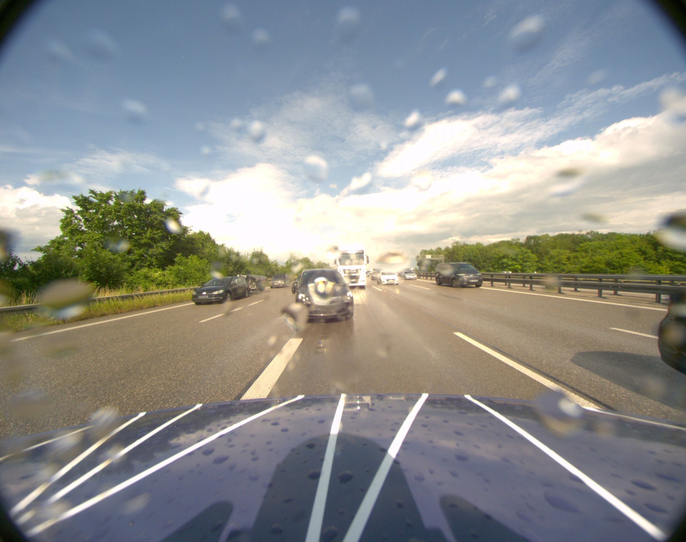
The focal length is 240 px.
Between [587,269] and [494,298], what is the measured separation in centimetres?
5450

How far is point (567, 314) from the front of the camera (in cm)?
793

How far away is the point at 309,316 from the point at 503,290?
1510cm

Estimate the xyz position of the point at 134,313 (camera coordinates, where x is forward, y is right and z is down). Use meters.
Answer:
(11.23, -9.81, 1.85)

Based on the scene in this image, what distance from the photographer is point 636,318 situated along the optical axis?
2.81m

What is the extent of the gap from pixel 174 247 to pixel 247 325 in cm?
2733

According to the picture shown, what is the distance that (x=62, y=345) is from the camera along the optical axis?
20.3 feet

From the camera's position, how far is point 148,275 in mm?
17944

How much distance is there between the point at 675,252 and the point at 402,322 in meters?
67.8

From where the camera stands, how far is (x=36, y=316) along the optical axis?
8.19 meters

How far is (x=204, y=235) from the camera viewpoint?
3508cm

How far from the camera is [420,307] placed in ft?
33.2

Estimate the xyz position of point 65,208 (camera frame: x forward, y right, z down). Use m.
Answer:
(19.15, -22.18, -5.21)

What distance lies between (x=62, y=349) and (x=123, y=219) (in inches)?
816

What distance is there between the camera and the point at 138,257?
21.6 metres

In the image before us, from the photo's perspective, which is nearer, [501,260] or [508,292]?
[508,292]

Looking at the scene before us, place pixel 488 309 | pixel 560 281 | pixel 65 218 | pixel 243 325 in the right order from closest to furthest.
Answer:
pixel 243 325 → pixel 488 309 → pixel 560 281 → pixel 65 218

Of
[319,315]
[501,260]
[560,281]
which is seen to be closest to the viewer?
[319,315]

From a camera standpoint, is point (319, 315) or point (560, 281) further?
point (560, 281)

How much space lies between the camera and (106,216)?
20.0 meters

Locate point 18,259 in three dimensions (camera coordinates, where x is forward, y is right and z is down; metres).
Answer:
(12.64, -17.12, -0.76)

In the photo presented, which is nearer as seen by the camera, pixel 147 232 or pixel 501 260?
pixel 147 232

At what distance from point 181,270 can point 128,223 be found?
251 inches
